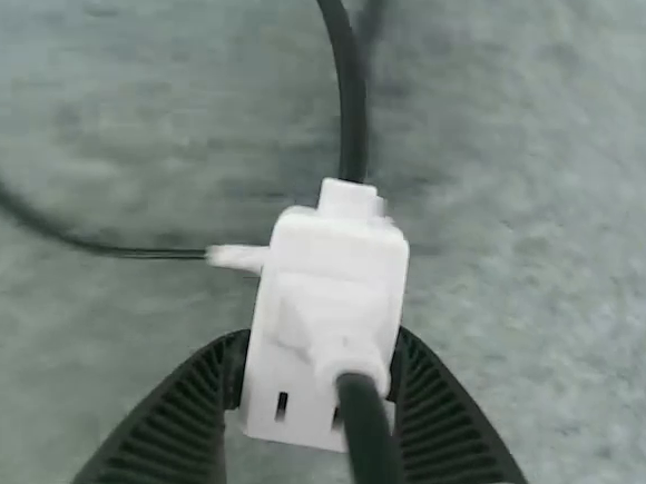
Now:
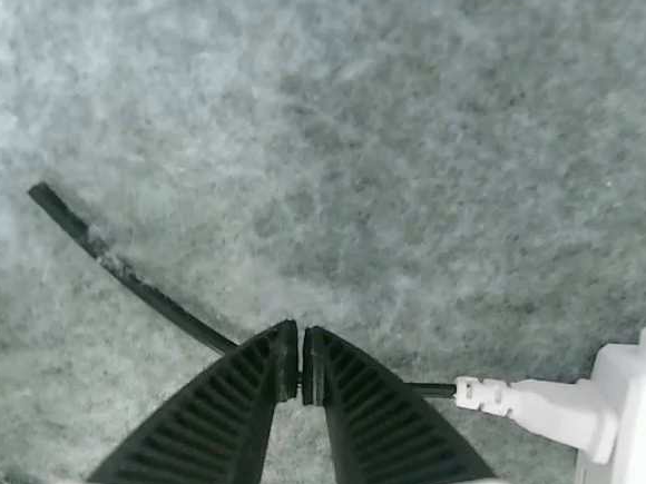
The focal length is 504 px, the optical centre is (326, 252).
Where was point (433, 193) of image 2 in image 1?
[200, 92]
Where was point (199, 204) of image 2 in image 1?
[8, 90]
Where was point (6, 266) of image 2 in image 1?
out of view
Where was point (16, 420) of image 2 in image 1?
out of view
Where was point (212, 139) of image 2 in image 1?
[22, 38]
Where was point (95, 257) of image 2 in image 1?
out of view
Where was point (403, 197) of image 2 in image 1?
[177, 94]
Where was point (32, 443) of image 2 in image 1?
out of view
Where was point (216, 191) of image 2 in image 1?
[23, 80]
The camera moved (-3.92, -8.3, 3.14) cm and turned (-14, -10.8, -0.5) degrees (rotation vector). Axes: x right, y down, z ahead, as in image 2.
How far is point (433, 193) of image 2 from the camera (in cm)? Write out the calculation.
Match in image 1: (200, 92)
Lens distortion: small
Without the rotation = (200, 92) rotated by (14, 10.8, 0.5) degrees = (291, -52)
Parallax in y = -52 - 193 = -245 px
Pixels from centre = -52 - 252 = -304 px
Depth = (focal length * move down - pixels from centre * move ahead) / parallax = (504 * (-8.3) - (-304) * 3.14) / (-245) = (-4183.2 - (-954.56)) / (-245) = -3228.64 / (-245) = 13.2 cm
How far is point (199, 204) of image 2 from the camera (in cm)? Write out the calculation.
Match in image 1: (8, 90)
Lens distortion: small
Without the rotation = (8, 90) rotated by (14, 10.8, 0.5) degrees = (103, -38)
Parallax in y = -38 - 204 = -242 px
Pixels from centre = -38 - 252 = -290 px
Depth = (focal length * move down - pixels from centre * move ahead) / parallax = (504 * (-8.3) - (-290) * 3.14) / (-242) = (-4183.2 - (-910.6)) / (-242) = -3272.6 / (-242) = 13.5 cm
